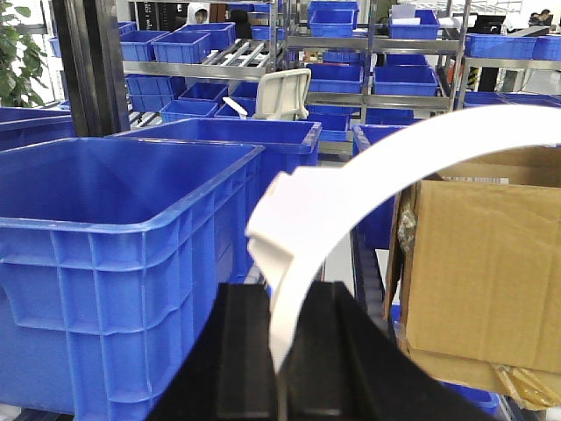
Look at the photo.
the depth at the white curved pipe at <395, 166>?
Approximately 101 millimeters.
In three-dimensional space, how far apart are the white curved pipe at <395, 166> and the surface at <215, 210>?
Approximately 342 millimeters.
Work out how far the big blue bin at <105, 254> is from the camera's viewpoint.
Approximately 298 millimeters.
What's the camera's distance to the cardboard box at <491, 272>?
Approximately 361 millimeters.
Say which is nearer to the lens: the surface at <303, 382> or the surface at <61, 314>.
The surface at <303, 382>.
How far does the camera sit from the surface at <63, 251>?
Approximately 298 millimeters.
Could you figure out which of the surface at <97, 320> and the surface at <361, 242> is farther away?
The surface at <361, 242>.
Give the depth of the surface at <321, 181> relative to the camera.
Approximately 102 millimeters.
